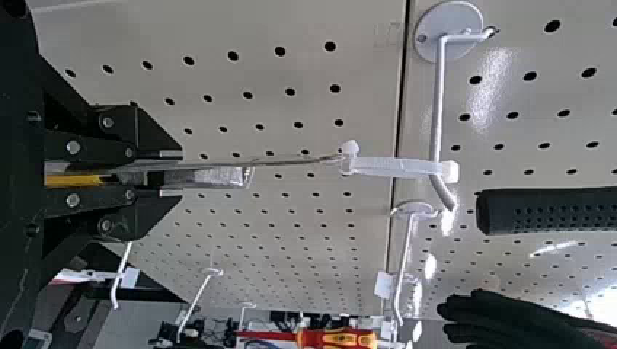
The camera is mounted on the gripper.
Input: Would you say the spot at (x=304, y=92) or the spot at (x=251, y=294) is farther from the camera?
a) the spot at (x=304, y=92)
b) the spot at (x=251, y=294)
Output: b
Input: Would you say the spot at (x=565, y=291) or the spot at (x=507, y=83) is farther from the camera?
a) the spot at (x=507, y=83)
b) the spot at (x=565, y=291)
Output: b
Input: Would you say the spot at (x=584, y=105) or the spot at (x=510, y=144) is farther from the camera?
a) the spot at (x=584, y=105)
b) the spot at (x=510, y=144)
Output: b
